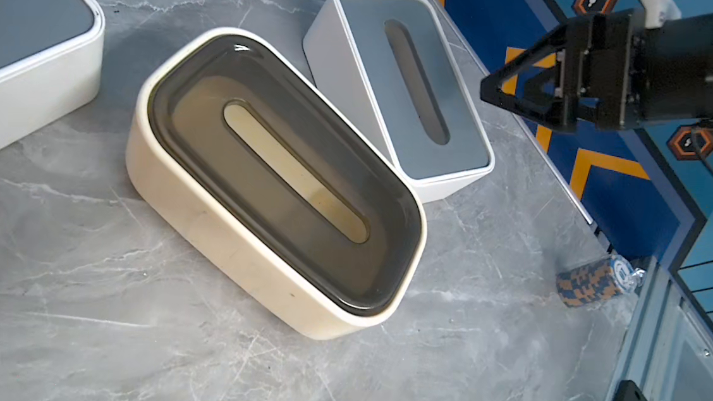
1. Which way should the grey oval-slotted lid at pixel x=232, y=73 slide to get closer to the centre of the photo, left or right?
Right.
2. If you covered the half of the photo that doesn't show the grey oval-slotted lid, which half would stay visible, left or right?
Left.
